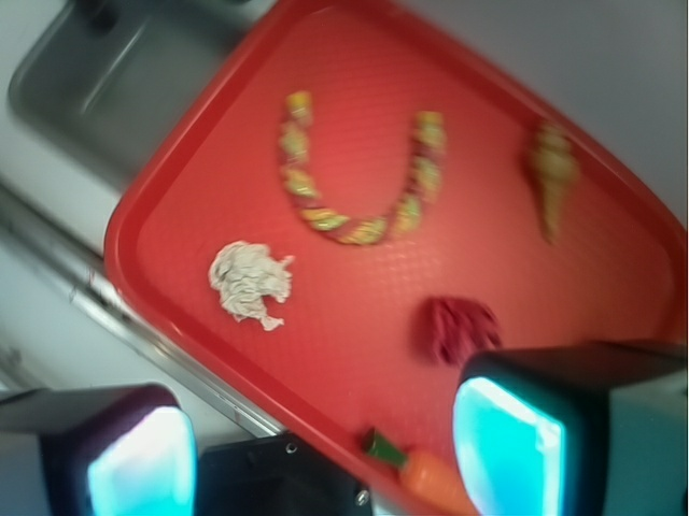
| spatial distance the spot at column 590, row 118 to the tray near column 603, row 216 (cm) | 8 |
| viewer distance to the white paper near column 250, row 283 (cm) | 21 |
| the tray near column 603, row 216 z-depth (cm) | 26 |
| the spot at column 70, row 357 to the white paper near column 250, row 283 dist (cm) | 16 |
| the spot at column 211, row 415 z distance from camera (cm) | 25 |
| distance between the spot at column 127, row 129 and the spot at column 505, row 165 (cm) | 28 |
